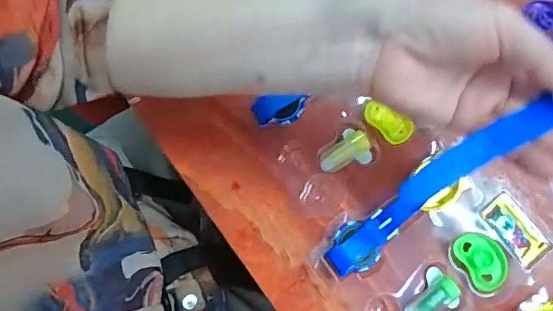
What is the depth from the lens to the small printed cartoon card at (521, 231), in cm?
35.2
